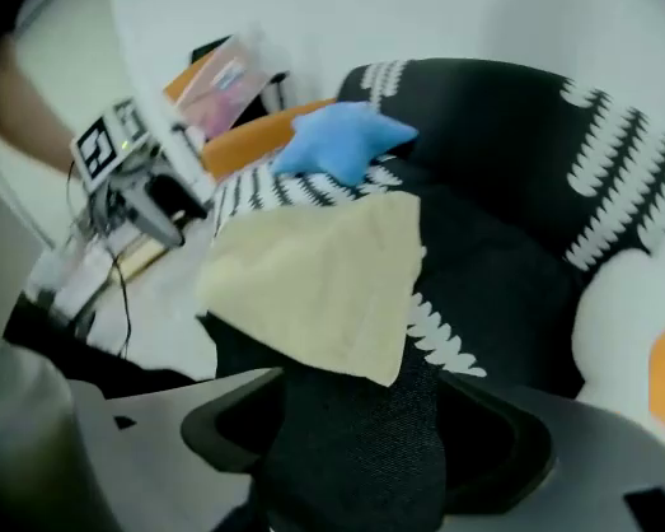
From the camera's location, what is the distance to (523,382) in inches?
4.63

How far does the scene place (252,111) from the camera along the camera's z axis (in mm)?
1062

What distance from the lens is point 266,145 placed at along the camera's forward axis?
697 millimetres

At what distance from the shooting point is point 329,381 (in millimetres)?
175

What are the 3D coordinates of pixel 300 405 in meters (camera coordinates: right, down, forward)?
(-0.035, 0.137, 0.165)

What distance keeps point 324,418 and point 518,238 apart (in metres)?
0.382

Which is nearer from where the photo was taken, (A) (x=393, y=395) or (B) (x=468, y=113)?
(A) (x=393, y=395)

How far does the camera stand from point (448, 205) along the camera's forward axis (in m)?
0.321

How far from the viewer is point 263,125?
65.1 cm

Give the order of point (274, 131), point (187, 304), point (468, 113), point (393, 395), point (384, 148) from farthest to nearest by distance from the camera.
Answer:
point (187, 304), point (274, 131), point (384, 148), point (468, 113), point (393, 395)

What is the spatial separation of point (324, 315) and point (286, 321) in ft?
0.160

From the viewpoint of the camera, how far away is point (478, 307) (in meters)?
0.187

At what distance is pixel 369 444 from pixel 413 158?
573mm

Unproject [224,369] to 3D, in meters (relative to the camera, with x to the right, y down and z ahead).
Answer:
(-0.141, 0.129, 0.215)

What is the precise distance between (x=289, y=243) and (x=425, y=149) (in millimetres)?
405

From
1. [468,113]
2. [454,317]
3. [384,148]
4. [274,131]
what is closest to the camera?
[454,317]

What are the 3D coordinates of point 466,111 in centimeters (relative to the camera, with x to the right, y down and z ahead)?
(26.2, -32.6, 28.1)

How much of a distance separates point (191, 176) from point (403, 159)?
1.492m

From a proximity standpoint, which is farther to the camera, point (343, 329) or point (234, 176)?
point (234, 176)

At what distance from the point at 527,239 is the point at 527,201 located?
72 millimetres

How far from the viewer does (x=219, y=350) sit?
23.6cm

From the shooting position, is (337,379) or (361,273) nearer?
(337,379)

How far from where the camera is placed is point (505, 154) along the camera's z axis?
0.794ft
